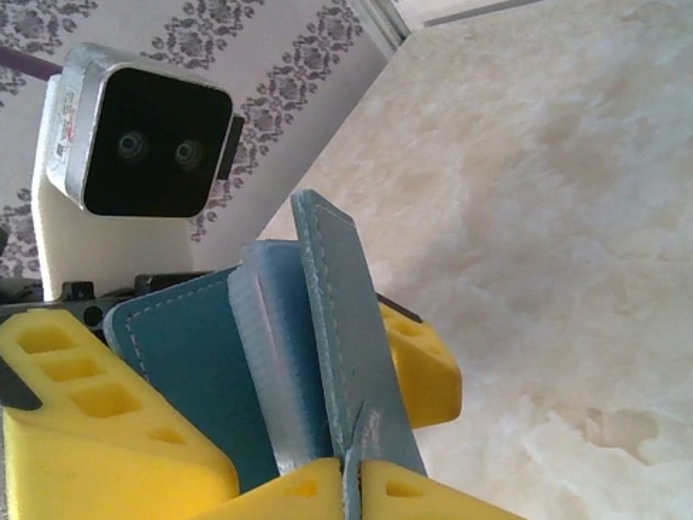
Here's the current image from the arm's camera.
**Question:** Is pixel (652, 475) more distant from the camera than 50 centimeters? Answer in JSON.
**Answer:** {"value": false}

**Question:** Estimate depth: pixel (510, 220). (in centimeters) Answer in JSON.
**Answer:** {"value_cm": 45.9}

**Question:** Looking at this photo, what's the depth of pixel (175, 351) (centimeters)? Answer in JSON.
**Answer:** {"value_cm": 12.4}

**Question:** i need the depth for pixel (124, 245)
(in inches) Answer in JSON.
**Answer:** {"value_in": 6.9}

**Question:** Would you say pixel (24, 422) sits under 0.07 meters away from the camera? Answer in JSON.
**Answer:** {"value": false}

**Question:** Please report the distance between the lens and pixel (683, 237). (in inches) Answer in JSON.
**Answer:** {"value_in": 13.8}

